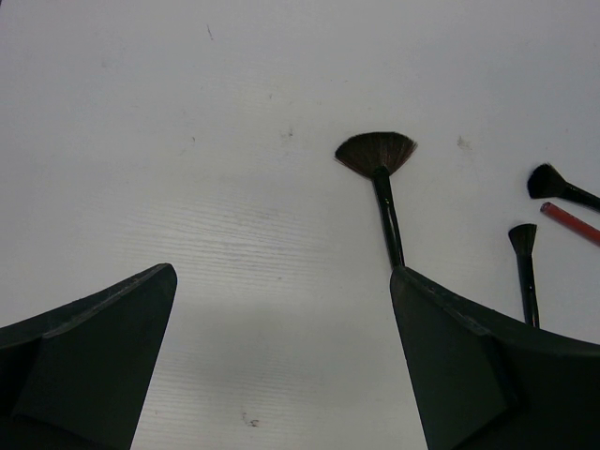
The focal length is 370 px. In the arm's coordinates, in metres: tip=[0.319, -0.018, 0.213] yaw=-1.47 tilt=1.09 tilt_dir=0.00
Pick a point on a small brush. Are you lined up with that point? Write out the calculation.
Small brush: pixel (547, 183)
Going straight down, the gripper lands at: (251, 289)
Gap right in the image ≈ 0.316 m
Gap up in the image ≈ 0.118 m
Image right, in the arm's axes = (cos(yaw), sin(yaw)) = (cos(-1.47), sin(-1.47)) = (0.101, -0.995)
Image up, in the arm's axes = (-sin(yaw), cos(yaw)) = (0.995, 0.101)
Move = gap right × image right + gap up × image up = 0.316 × (0.101, -0.995) + 0.118 × (0.995, 0.101) = (0.149, -0.303) m
New position = tip + move = (0.319, -0.018) + (0.149, -0.303) = (0.468, -0.321) m
Distance to move = √(0.149² + (-0.303)²) = 0.338 m
Lined up (within 0.02 m)? 0.338 ≥ 0.02, so no
